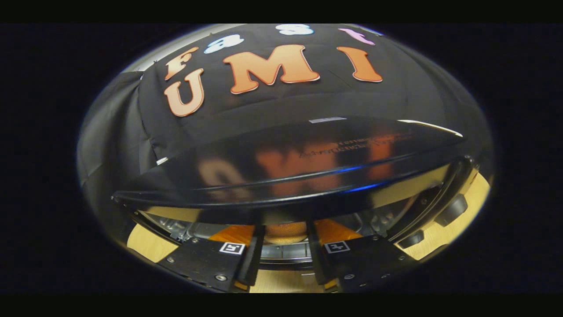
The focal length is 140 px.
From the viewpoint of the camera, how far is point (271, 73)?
46.0 cm

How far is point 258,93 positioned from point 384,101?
1.785ft

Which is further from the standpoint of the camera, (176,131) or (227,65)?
(176,131)

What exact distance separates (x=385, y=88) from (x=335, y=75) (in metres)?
0.253

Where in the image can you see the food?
(286, 231)

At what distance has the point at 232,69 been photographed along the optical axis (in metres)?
0.447

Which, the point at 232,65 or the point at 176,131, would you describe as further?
the point at 176,131

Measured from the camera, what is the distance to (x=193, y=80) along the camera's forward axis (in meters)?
0.459

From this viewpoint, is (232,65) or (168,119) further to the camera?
(168,119)

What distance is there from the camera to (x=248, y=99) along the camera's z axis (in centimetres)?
52.5

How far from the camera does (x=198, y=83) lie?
47.2cm

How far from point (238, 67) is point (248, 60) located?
0.180ft

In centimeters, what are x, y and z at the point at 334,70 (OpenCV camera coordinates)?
(19.8, -43.4, 43.2)

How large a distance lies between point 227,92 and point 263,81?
0.162m

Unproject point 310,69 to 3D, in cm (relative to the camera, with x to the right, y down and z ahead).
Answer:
(10.1, -42.4, 43.9)

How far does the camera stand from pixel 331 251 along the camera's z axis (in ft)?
0.214

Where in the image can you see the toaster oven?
(281, 163)

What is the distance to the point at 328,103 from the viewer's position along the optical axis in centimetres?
49.3

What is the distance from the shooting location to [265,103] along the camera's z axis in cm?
53.3
